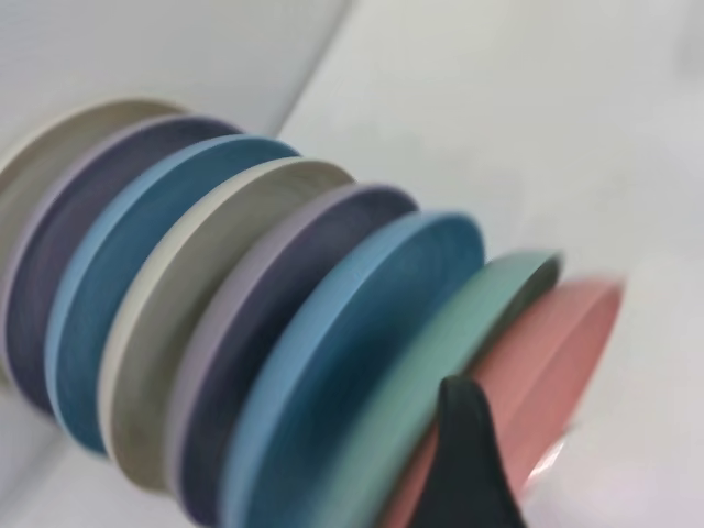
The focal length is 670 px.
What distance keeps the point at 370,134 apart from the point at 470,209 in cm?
9.8

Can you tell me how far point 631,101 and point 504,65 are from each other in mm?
92

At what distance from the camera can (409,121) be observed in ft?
1.634

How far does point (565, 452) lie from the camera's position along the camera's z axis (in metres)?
0.408

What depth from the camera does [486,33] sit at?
49.9 centimetres

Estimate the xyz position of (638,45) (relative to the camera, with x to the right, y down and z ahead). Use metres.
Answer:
(0.191, -0.155, 0.466)

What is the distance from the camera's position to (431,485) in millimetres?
91

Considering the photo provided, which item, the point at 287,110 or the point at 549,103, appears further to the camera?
the point at 287,110

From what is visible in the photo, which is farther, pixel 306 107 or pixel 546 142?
pixel 306 107

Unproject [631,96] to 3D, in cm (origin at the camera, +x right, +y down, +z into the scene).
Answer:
(18.3, -11.8, 45.7)

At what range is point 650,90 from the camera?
45.5cm

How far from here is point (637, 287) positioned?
424 mm

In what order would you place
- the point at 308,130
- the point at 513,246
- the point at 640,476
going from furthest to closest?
the point at 308,130 > the point at 513,246 > the point at 640,476

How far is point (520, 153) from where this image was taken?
18.41 inches

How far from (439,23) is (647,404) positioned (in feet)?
1.014

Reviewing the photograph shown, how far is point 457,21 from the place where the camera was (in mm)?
510

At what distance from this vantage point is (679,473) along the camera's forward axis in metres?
0.390

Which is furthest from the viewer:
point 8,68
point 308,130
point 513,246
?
point 308,130

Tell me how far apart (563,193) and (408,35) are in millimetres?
175

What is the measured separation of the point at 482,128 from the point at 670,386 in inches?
8.30

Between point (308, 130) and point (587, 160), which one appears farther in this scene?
point (308, 130)

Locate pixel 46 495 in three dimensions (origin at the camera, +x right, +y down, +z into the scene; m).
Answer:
(-0.222, 0.159, 0.483)
